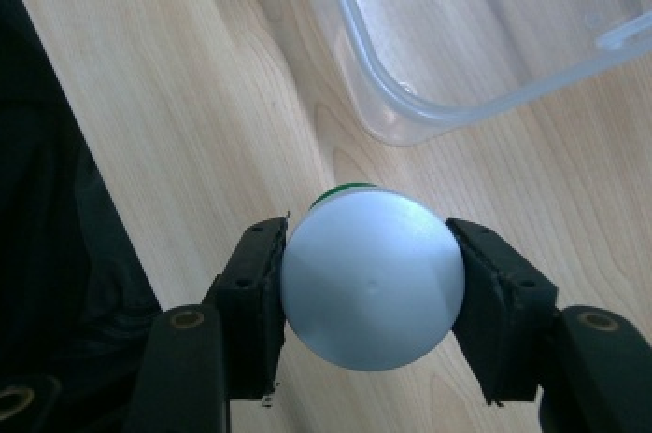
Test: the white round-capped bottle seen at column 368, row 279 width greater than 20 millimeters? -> Yes.
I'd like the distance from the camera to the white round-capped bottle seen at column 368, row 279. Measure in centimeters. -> 8.4 centimeters.
